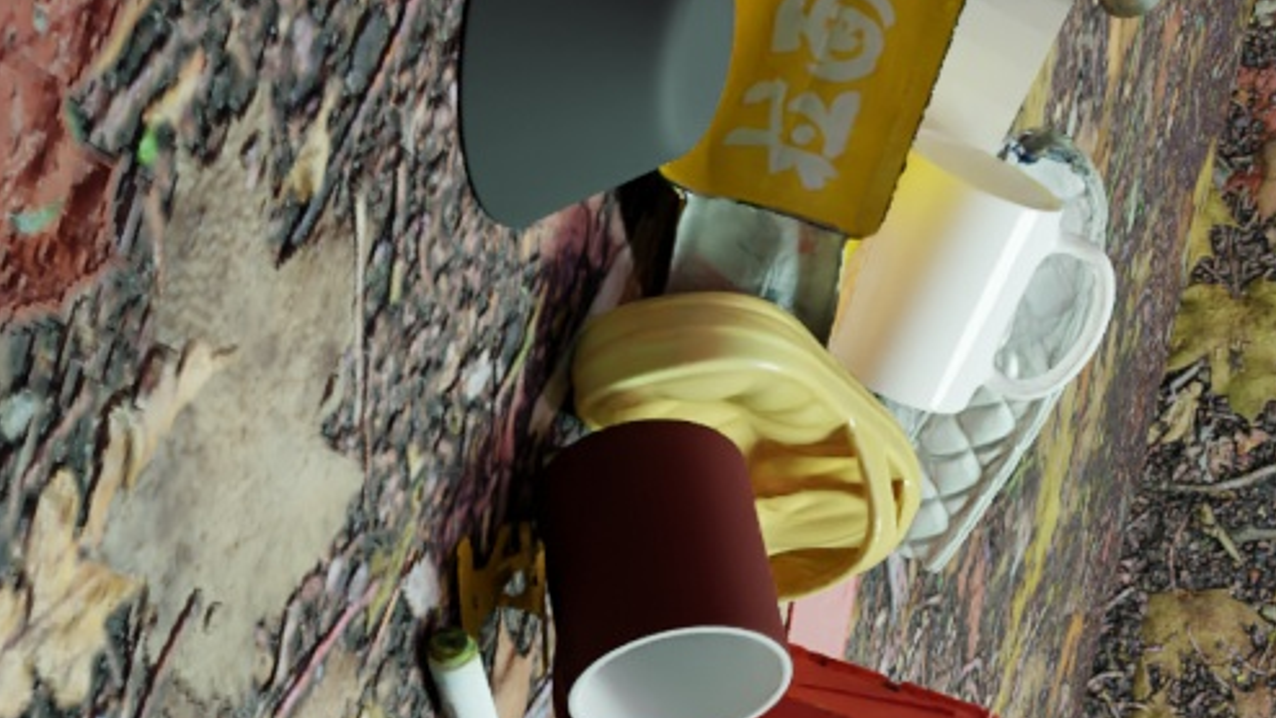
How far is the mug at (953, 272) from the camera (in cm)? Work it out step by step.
Edges: (1034, 170), (921, 411)
Physical size ≈ 10.6 cm
Apparent size = √((1034 − 921)² + (411 − 170)²) = 266 px
Focal length ≈ 2370 px
Distance = focal length × physical size ÷ apparent size = 2370 × 10.6 ÷ 266 = 94.4 cm
